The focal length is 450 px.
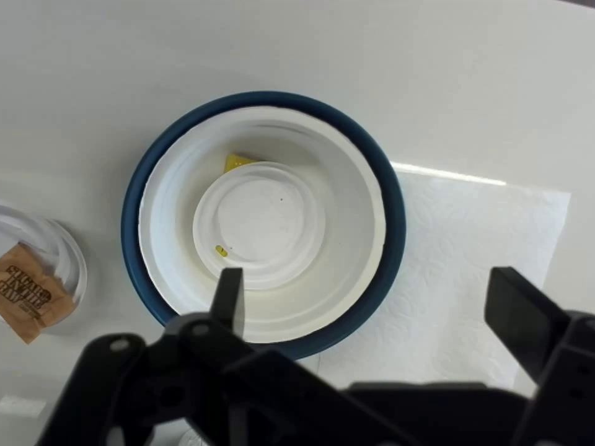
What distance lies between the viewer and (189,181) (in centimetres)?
30.4

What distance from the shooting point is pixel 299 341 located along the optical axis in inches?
12.39

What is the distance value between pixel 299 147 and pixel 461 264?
0.176 m

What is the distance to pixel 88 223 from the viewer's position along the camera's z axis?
1.097 ft

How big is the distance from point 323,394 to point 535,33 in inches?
13.58

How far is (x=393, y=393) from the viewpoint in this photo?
0.314ft

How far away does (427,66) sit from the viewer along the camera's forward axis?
13.08 inches

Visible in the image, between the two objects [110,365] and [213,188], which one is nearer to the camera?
[110,365]

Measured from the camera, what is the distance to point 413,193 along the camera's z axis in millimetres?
357

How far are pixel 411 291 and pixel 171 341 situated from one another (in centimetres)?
29.4

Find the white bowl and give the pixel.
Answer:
(350,248)

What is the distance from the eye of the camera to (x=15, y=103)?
306 mm

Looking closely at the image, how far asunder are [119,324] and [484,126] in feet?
1.059

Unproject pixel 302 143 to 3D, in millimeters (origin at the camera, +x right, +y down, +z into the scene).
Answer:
(3, -51, 293)

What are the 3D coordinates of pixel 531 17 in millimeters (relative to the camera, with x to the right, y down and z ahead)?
(167, -147, 332)

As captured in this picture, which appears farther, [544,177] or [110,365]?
[544,177]

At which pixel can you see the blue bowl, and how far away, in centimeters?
[393,241], 29.9 centimeters

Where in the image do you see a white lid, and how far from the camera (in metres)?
(261, 220), 0.337 metres

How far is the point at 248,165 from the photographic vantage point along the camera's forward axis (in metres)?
0.320

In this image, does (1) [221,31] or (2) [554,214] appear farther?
(2) [554,214]
